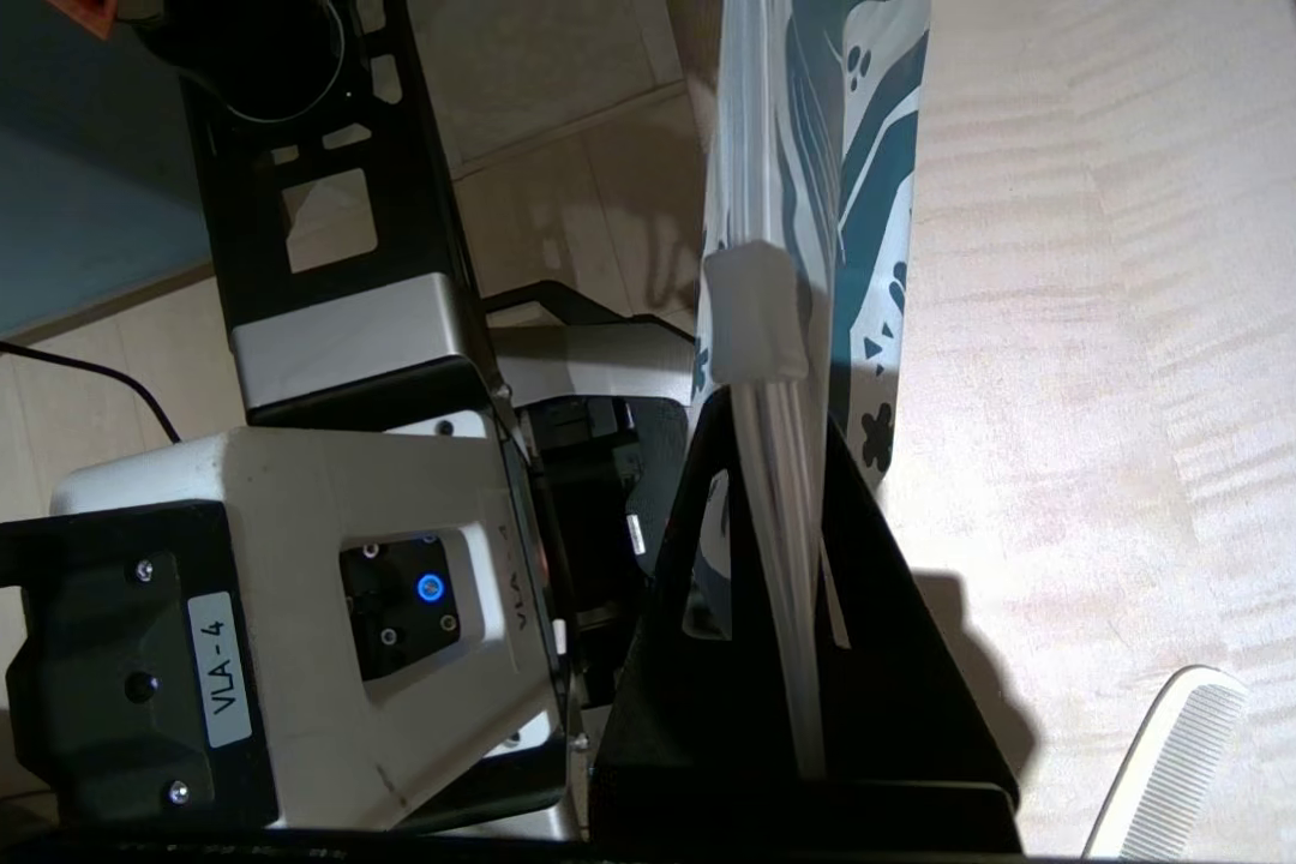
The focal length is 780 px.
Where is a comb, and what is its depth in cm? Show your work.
Location: (1168, 756)
Endpoints: (1127, 753), (1207, 790)
Apparent span = √((1207 - 1127)² + (790 - 753)²) = 88 px
Real span ≈ 2.8 cm
Depth = focal length × real span / apparent span = 780 × 2.8 / 88 = 24.8 cm
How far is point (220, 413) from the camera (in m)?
1.209
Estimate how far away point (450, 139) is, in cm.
117.0
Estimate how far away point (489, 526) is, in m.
0.425
